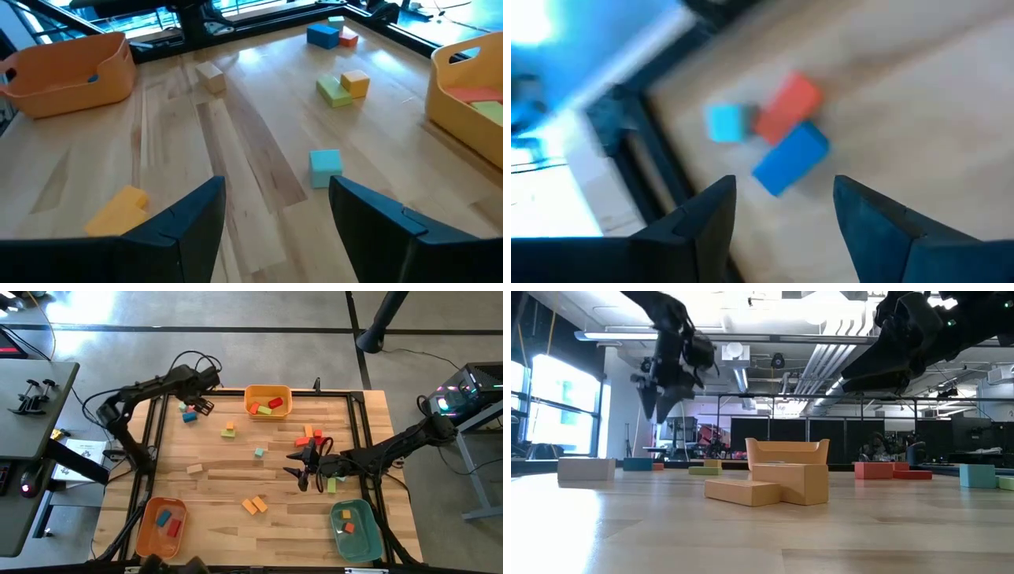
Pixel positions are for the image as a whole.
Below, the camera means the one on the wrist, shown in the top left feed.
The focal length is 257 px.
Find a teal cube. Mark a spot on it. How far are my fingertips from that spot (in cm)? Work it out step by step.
Where the fingertips would meet: at (281, 185), depth ≈ 10.9 cm
Teal cube: at (325, 166), depth ≈ 25.4 cm
Forward = object depth - fingertip depth = 25.4 - 10.9 = 14.5 cm
Right of the fingertips ≈ 5.8 cm
Down from the fingertips ≈ 0.6 cm
Distance = sqrt(forward^2 + right^2 + down^2) = sqrt(14.5^2 + 5.8^2 + 0.6^2) = 15.6 cm
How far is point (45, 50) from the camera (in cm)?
46.4
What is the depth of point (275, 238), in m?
0.24
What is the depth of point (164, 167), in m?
0.32
